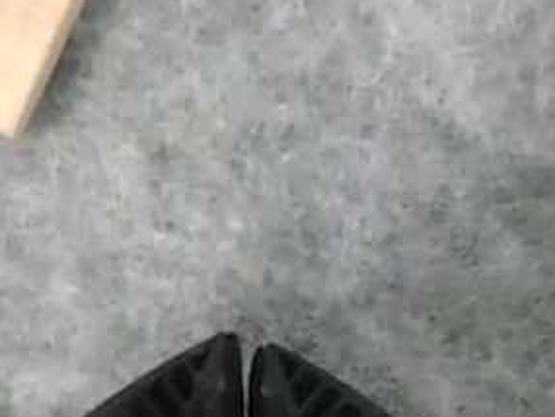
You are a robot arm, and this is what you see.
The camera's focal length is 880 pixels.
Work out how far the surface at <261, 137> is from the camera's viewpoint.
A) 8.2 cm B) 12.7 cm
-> B)
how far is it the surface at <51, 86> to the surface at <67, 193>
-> 1.5 cm.
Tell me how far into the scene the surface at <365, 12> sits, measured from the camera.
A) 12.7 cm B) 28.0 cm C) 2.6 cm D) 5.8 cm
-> A)
